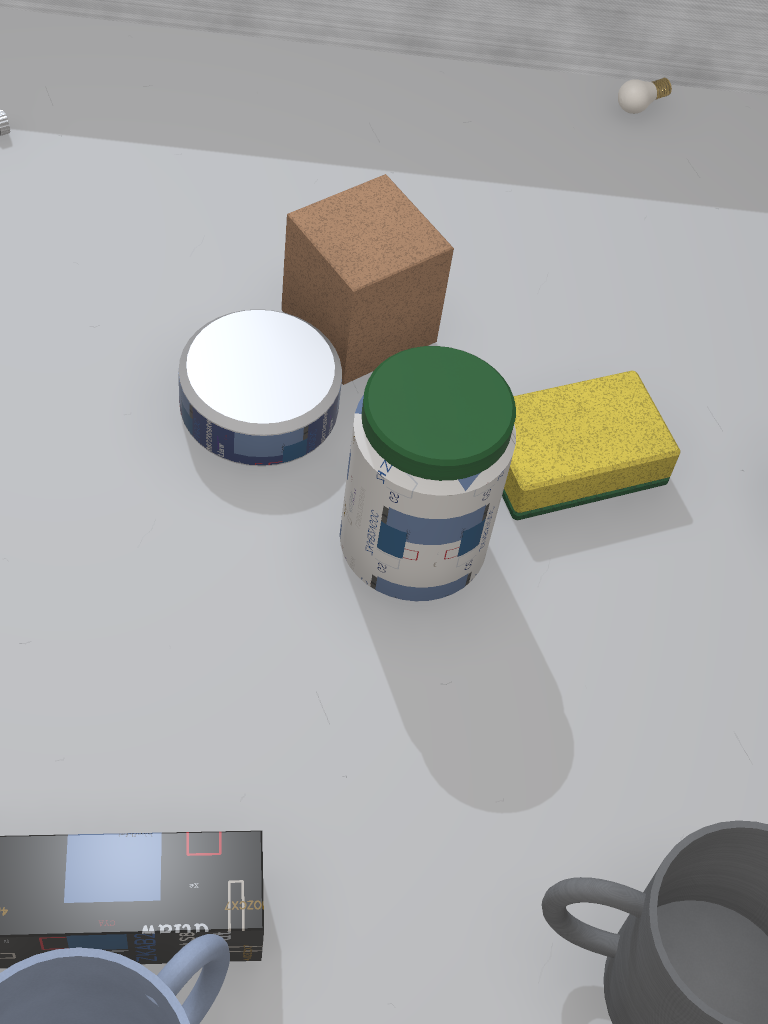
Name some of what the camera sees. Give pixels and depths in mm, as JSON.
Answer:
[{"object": "mug", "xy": [692, 927], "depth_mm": 682}, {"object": "jar", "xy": [426, 472], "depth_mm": 681}]

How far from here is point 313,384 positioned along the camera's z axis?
79.8 cm

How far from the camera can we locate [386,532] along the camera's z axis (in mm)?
722

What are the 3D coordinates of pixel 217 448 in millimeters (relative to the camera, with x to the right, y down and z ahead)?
(-86, -33, 799)

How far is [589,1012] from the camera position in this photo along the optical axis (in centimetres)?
66.0

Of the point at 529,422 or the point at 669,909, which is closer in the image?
the point at 669,909

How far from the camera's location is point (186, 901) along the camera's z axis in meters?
0.631

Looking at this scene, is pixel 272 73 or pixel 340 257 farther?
pixel 272 73

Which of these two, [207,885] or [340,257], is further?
[340,257]

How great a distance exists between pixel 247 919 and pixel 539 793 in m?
0.159

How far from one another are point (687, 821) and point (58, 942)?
0.288 metres

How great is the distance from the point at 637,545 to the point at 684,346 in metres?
0.145

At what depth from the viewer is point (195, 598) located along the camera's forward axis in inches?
29.87

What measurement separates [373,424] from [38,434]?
0.214m

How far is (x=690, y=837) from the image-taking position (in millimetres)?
618

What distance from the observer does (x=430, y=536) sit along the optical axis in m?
0.716

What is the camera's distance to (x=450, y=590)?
2.502 feet

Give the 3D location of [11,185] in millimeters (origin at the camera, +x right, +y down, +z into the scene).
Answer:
(-219, -192, 908)
